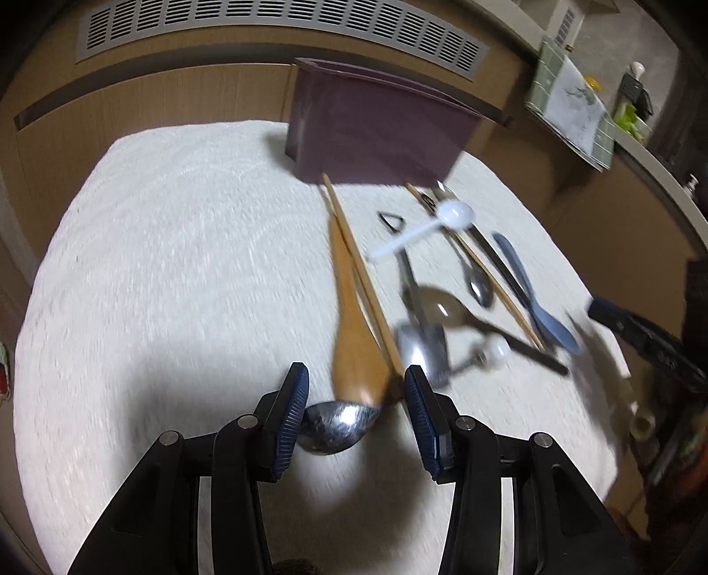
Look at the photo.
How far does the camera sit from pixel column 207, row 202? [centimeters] 17.5
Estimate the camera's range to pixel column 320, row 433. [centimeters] 10.3
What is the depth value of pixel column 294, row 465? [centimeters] 9.9
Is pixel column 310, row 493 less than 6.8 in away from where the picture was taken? yes
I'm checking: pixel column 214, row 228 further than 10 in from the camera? no
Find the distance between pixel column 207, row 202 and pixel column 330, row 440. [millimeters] 181
